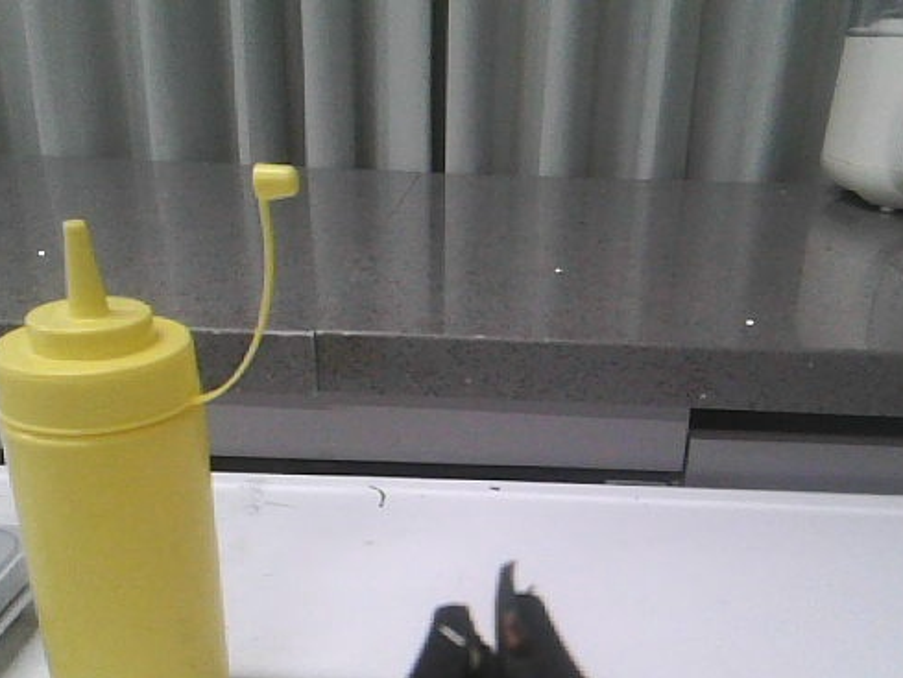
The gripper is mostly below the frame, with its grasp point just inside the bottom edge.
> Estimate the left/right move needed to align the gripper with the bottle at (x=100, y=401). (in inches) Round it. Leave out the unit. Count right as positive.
-5
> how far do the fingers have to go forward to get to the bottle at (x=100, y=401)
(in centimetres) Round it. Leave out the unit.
16
